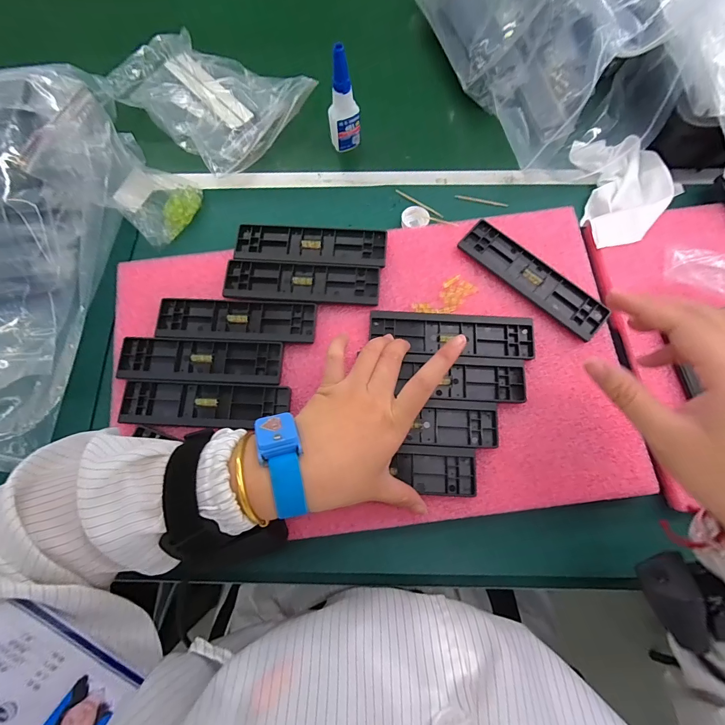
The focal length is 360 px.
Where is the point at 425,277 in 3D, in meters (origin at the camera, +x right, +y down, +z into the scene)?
(0.065, -0.089, 0.376)

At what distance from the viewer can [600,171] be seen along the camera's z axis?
16.36 inches

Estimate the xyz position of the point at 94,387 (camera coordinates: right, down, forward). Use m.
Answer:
(-0.278, 0.026, 0.374)

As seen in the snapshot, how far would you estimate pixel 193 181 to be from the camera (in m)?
0.420

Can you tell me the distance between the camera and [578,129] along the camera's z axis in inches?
17.55

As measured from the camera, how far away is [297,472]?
0.231 metres

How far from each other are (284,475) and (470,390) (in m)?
0.194

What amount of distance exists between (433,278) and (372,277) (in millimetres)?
63

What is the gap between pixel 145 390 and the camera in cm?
34.9

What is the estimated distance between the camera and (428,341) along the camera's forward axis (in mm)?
353

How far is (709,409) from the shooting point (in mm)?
203

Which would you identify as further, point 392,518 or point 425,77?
point 425,77

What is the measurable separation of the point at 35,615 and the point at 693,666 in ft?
1.428

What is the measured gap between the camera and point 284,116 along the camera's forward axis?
1.463 ft

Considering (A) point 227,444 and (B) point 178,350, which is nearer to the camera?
(A) point 227,444

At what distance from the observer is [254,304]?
0.366m

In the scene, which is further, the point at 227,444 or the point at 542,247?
the point at 542,247

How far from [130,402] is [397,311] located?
27.4 centimetres

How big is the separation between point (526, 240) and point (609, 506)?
27.2 cm

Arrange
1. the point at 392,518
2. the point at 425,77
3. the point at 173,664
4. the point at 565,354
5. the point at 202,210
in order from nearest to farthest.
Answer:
the point at 173,664, the point at 392,518, the point at 565,354, the point at 202,210, the point at 425,77

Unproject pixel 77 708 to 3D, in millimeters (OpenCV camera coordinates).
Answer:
(-145, 175, 183)

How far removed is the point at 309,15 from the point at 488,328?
1.883 feet

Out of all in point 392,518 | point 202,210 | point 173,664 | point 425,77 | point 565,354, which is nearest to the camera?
point 173,664
